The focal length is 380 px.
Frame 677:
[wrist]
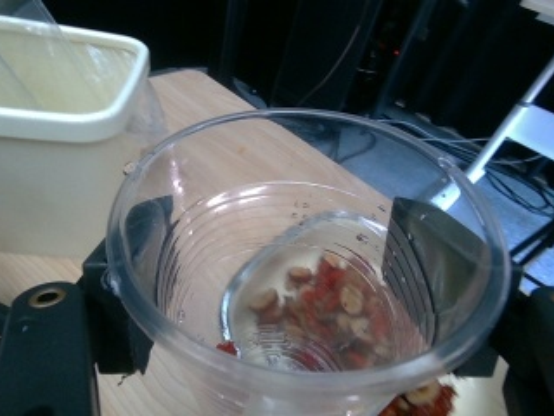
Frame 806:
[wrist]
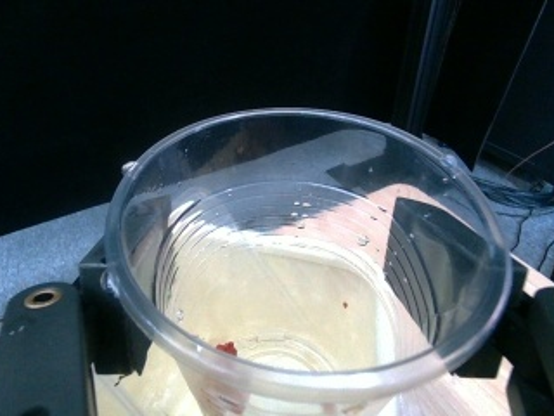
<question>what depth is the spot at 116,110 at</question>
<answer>38.6 inches</answer>
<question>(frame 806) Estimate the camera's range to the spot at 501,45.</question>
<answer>42.5 inches</answer>
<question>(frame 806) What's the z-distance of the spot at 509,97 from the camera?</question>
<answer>45.1 inches</answer>
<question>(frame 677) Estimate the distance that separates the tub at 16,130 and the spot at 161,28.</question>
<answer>51.0 inches</answer>
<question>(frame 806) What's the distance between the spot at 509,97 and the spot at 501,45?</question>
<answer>6.1 inches</answer>
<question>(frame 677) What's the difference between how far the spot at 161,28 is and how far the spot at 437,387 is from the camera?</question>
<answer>45.7 inches</answer>
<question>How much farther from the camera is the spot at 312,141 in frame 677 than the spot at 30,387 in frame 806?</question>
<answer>3.8 inches</answer>
